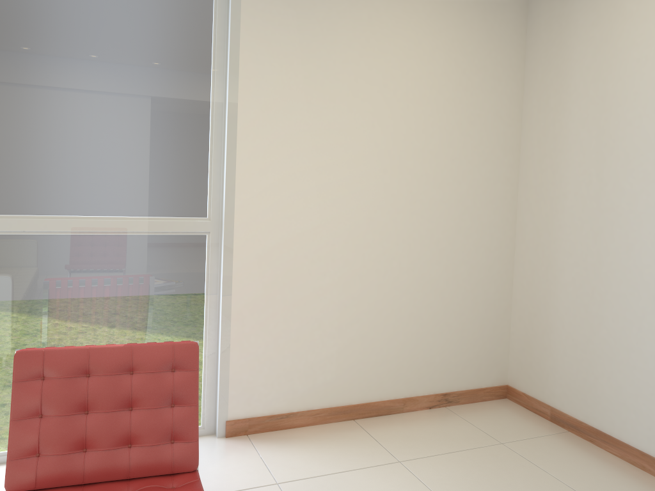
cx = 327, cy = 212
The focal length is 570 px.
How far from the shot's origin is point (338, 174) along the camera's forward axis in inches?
137

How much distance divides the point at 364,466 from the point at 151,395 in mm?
1333

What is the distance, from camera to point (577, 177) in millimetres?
3563

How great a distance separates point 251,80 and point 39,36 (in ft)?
3.59

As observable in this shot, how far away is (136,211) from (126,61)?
812 mm

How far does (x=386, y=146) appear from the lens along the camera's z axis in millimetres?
3607

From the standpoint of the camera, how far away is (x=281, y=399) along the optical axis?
3.42 m

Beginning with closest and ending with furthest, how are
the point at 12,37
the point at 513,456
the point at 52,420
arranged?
the point at 52,420 → the point at 12,37 → the point at 513,456

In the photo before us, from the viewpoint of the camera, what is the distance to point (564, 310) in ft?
11.9

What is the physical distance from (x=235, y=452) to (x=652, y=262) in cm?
251

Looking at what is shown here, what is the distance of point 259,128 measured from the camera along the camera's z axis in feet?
10.7

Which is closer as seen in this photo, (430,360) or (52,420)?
(52,420)

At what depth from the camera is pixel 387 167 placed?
11.9 feet

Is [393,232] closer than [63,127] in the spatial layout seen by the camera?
No

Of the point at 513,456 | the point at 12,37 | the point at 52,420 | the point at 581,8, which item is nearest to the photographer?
the point at 52,420

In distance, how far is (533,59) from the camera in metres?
3.93

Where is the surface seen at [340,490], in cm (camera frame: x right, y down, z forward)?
(6, 136, 277)

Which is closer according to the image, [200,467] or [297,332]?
[200,467]

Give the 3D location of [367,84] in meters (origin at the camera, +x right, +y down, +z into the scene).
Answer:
(0.25, -0.80, 3.53)

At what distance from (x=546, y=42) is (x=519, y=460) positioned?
265cm

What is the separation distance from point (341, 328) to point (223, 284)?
817 mm

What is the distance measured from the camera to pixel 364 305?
11.9 feet

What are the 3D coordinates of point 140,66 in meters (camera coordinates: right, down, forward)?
(-1.01, -0.79, 3.06)
